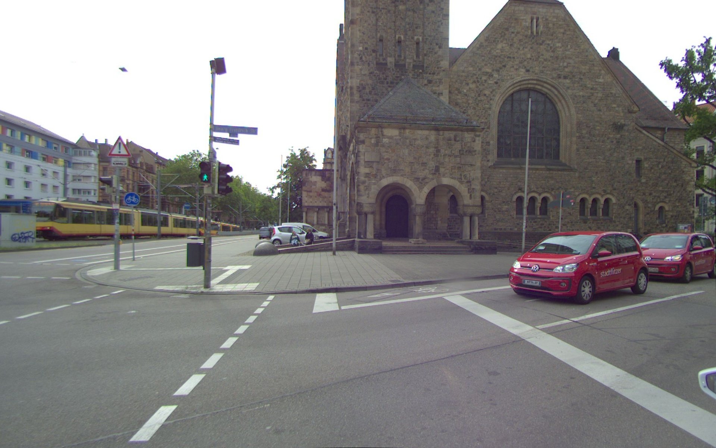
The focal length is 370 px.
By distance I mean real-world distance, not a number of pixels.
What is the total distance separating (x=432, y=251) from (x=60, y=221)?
3292 centimetres

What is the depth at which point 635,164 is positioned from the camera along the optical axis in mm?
31080

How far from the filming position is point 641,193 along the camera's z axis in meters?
31.0

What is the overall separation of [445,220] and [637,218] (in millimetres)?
17204

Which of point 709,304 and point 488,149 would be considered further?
point 488,149

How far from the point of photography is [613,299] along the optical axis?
7692 mm

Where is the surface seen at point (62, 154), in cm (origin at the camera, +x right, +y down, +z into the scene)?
(-6354, -1478, 7807)

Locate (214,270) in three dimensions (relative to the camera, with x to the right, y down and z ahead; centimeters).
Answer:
(-485, 141, 1219)

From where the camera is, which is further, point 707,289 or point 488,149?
point 488,149

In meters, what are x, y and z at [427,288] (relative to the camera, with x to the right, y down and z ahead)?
(1.68, 1.50, 9.31)

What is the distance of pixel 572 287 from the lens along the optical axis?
24.2ft

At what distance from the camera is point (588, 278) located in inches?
304

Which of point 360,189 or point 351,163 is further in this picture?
point 351,163

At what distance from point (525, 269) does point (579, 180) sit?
84.1ft

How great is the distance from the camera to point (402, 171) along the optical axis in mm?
20122

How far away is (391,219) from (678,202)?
83.0 ft

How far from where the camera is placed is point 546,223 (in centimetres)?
2873

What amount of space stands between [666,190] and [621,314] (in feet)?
108

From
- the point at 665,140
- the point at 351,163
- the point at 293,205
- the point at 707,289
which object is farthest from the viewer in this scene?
the point at 293,205

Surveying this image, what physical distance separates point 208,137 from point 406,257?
9453 millimetres

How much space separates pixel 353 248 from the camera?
19.1 m

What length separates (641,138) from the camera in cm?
3089

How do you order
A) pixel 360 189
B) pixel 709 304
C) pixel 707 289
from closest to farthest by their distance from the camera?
pixel 709 304
pixel 707 289
pixel 360 189
